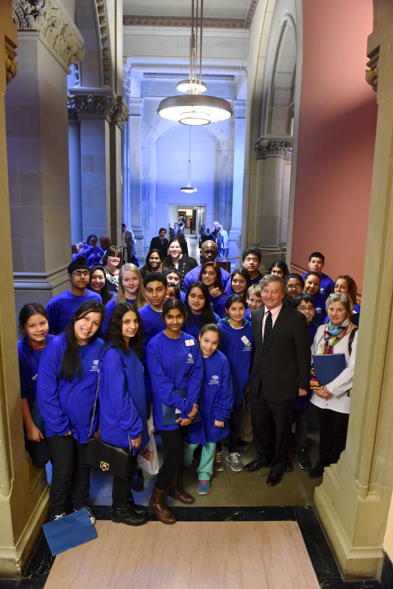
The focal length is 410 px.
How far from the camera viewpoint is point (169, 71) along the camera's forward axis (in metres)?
16.0

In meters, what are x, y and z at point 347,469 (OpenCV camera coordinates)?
(1.01, 1.16, 2.73)

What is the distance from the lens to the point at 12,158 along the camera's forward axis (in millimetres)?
4461

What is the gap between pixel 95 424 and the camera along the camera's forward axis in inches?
112

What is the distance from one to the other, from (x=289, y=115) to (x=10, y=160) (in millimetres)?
8365

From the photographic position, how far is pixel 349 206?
16.7 feet

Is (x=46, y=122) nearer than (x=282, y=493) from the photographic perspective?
No

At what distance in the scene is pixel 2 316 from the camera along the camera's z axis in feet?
7.86

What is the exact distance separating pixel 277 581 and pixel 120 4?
10.7 meters

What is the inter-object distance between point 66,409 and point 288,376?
5.54 ft

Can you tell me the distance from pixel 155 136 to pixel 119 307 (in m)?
20.6

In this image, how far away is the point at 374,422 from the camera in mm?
2508

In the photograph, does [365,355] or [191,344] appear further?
[191,344]

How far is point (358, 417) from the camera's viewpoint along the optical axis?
2.61 m

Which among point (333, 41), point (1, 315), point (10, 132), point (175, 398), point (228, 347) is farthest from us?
point (333, 41)

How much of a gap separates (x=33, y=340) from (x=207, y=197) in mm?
21538

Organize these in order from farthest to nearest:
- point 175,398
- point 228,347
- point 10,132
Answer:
point 10,132
point 228,347
point 175,398

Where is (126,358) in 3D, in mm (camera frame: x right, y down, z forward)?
(-473, 439, 2789)

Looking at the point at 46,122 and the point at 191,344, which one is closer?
the point at 191,344

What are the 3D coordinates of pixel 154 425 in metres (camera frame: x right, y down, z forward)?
(-0.31, 0.96, 3.01)

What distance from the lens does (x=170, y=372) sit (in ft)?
9.87

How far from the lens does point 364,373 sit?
2.54 m

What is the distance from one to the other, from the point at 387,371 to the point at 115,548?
83.4 inches
